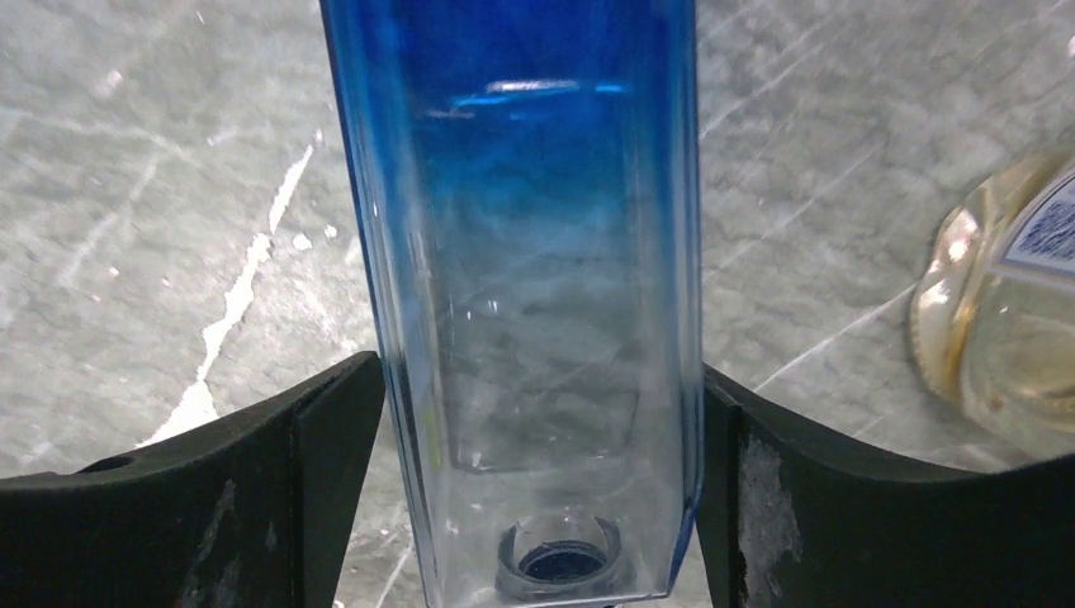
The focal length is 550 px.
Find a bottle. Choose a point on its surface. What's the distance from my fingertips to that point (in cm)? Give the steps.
Where the fingertips would meet: at (526, 370), depth ≈ 14.9 cm
Bottle: at (516, 100), depth ≈ 13.8 cm
Forward = object depth - fingertip depth = 13.8 - 14.9 = -1.1 cm
Right of the fingertips ≈ -0.2 cm
Down from the fingertips ≈ -6.9 cm
Distance = √(forward² + right² + down²) = √((-1.1)² + (-0.2)² + (-6.9)²) = 7.0 cm
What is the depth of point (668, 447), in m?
0.17
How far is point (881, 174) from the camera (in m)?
0.15
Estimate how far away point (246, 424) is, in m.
0.09
